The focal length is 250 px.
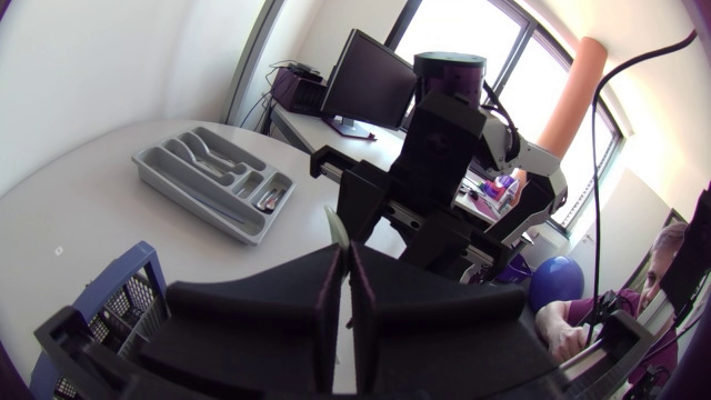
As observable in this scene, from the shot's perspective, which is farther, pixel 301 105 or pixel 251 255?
pixel 301 105

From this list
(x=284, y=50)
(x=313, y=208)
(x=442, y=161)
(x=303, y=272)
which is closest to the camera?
(x=303, y=272)

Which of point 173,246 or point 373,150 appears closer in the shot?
point 173,246

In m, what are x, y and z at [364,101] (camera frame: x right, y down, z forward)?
(0.111, -0.444, 1.355)

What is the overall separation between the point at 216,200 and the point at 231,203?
42mm

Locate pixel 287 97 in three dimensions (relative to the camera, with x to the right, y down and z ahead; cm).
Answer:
(-31.2, -45.3, 128.2)

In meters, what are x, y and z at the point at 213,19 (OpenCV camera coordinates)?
(-0.506, -0.625, 0.729)

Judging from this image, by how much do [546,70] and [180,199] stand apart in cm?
296.2

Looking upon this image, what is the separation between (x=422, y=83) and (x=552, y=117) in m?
2.627

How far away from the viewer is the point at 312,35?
6.193ft

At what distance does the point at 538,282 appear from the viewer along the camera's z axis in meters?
1.987

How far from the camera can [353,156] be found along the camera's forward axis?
1189 mm

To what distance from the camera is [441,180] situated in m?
0.158

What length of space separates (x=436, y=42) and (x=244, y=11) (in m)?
1.693

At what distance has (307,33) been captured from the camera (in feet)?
6.170

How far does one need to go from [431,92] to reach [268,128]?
143.0 centimetres

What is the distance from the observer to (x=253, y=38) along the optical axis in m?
0.744

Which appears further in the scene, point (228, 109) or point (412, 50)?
point (412, 50)

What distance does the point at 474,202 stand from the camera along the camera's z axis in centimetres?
152.0

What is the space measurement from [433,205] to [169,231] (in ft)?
1.533

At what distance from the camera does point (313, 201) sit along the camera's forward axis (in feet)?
2.344

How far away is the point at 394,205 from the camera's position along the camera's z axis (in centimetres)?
17.1

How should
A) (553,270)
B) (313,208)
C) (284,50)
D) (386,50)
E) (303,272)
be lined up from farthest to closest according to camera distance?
(553,270) → (284,50) → (386,50) → (313,208) → (303,272)
